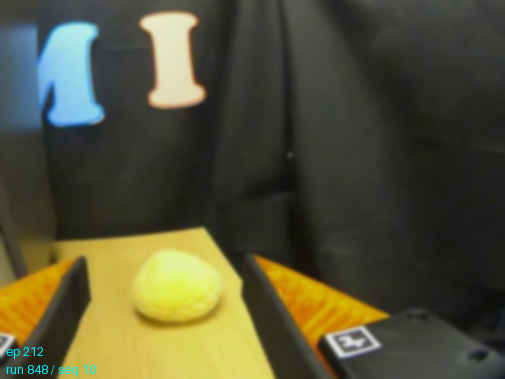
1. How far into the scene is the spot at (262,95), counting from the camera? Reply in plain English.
That's 80.7 centimetres.
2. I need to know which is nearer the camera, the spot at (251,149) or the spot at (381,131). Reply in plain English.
That would be the spot at (381,131).
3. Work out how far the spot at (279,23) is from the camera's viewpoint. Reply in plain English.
About 76.5 centimetres.
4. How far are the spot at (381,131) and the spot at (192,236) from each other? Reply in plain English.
About 55.6 centimetres.
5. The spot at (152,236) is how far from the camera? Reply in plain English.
77.9 centimetres or so.
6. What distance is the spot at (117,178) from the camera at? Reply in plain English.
71.9 centimetres or so.
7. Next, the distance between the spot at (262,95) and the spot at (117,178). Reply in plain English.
About 45.5 centimetres, straight-line.
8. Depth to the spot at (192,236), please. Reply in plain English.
The depth is 80.0 centimetres.
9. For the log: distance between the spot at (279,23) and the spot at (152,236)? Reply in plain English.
I get 75.4 centimetres.
